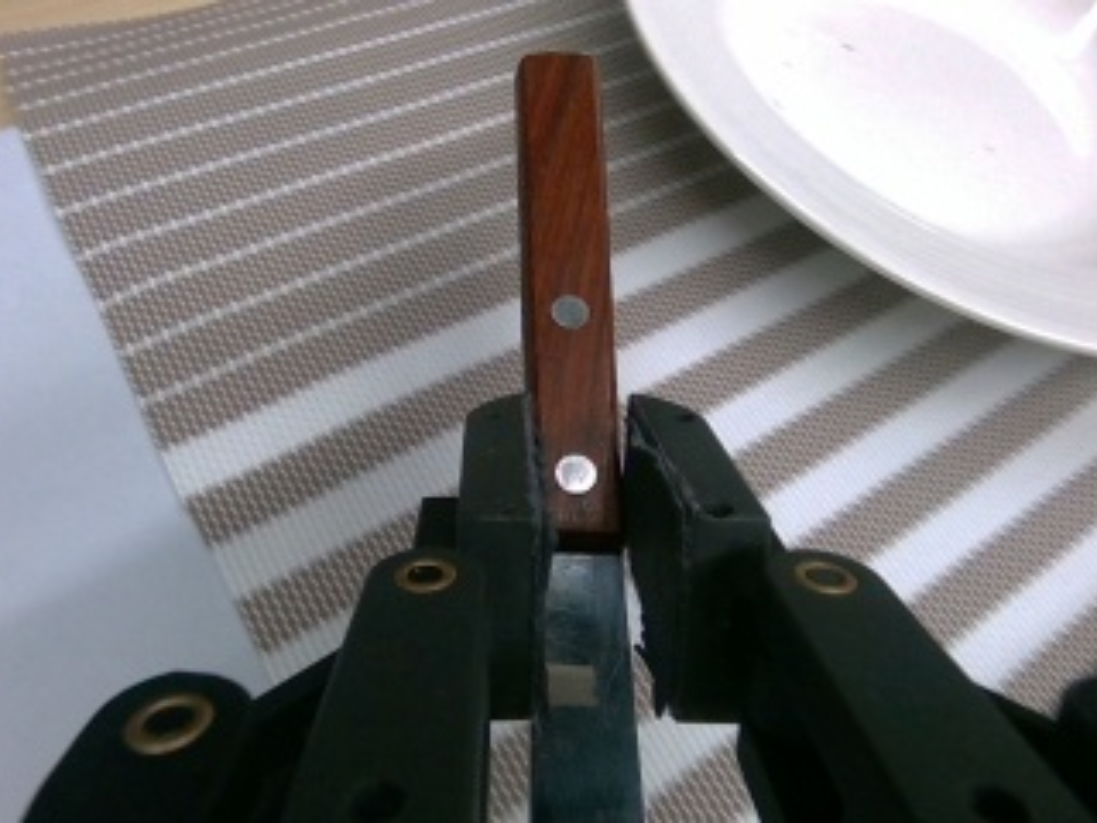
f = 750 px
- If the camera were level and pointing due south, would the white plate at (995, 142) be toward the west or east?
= west
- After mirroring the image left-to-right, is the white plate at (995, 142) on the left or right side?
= left
